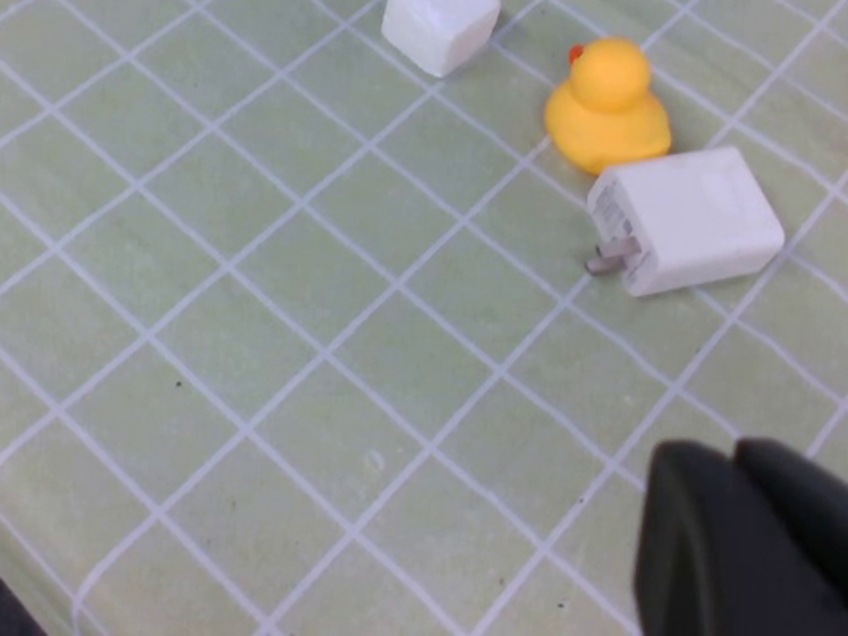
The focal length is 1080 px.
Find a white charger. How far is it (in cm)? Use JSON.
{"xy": [683, 221], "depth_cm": 39.9}
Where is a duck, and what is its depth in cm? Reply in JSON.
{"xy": [608, 119], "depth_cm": 42.8}
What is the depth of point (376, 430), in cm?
37.8
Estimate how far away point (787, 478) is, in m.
0.10
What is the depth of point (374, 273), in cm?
41.1
